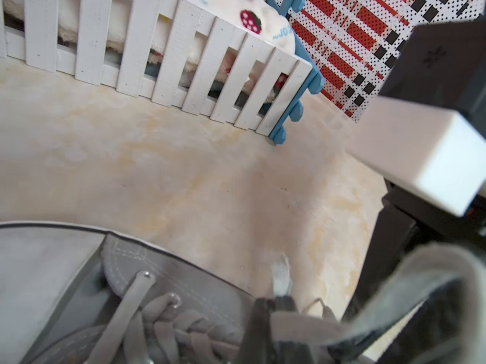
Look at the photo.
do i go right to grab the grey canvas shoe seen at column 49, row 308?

no

